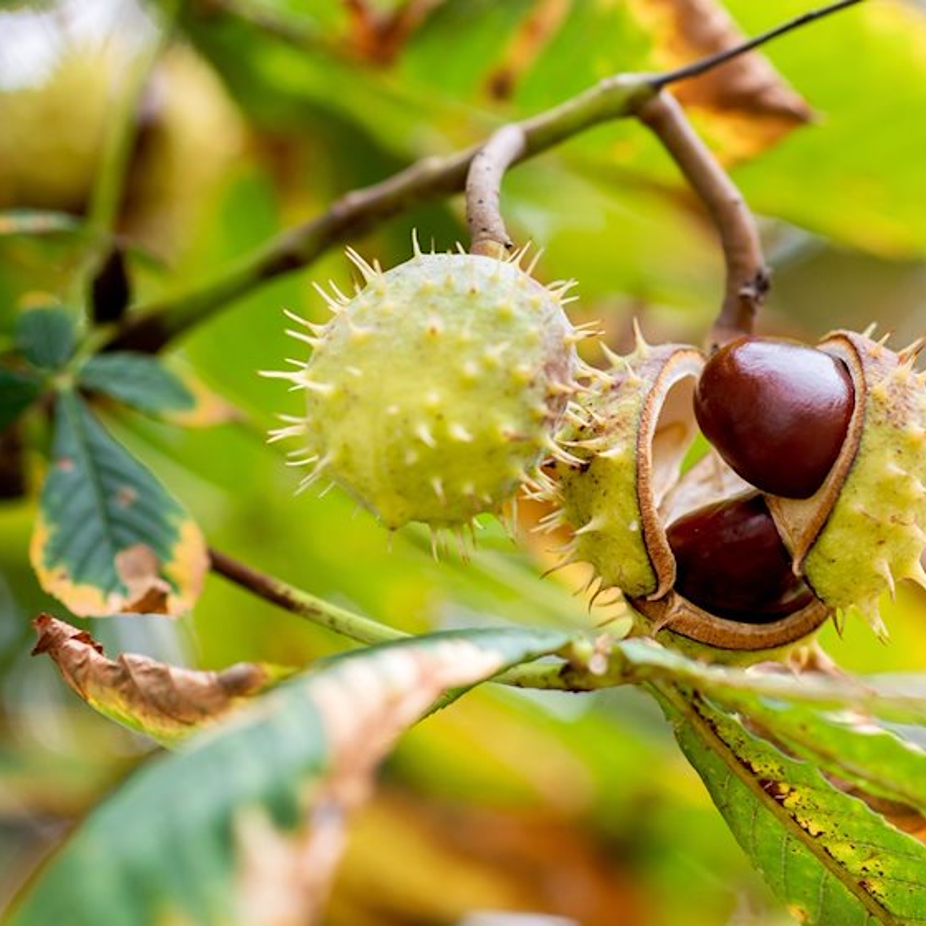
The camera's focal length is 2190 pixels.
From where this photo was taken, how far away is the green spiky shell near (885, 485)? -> About 394 millimetres
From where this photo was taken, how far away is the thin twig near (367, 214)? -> About 418 millimetres
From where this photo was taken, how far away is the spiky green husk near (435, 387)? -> About 357 millimetres
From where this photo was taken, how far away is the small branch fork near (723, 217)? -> About 410 millimetres
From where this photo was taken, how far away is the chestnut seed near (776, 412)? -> About 395 millimetres
